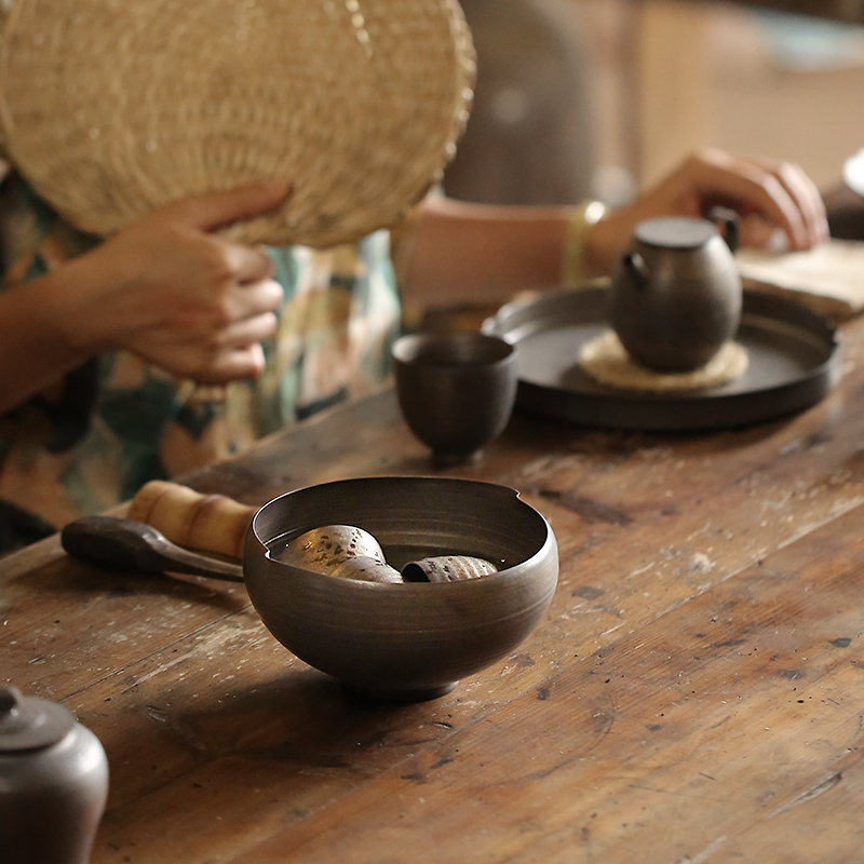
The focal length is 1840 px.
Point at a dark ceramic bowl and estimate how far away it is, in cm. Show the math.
Location: (412, 611)
Opposite edges: (250, 590), (556, 575)
Size in pixels = sqrt((556 - 250)^2 + (590 - 575)^2) = 306 px
Physical size: about 13.3 cm
Distance = focal length * physical size / size in pixels = 1840 * 13.3 / 306 = 80.0 cm
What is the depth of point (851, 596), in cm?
90.1
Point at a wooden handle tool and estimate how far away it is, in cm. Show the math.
Location: (193, 517)
Opposite edges: (132, 499), (245, 534)
Size in pixels = sqrt((245 - 132)^2 + (534 - 499)^2) = 118 px
Physical size: about 6.2 cm
Distance = focal length * physical size / size in pixels = 1840 * 6.2 / 118 = 96.7 cm
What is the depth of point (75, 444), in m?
1.292
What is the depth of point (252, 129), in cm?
119.9
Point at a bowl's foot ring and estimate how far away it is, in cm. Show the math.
Location: (396, 693)
Opposite edges: (346, 692), (455, 686)
Size in pixels = sqrt((455 - 346)^2 + (692 - 686)^2) = 109 px
Physical size: about 4.9 cm
Distance = focal length * physical size / size in pixels = 1840 * 4.9 / 109 = 82.7 cm
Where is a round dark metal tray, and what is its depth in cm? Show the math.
Location: (739, 402)
Opposite edges: (483, 327), (839, 373)
Size in pixels = sqrt((839 - 483)^2 + (373 - 327)^2) = 359 px
Physical size: about 22.8 cm
Distance = focal length * physical size / size in pixels = 1840 * 22.8 / 359 = 116.9 cm
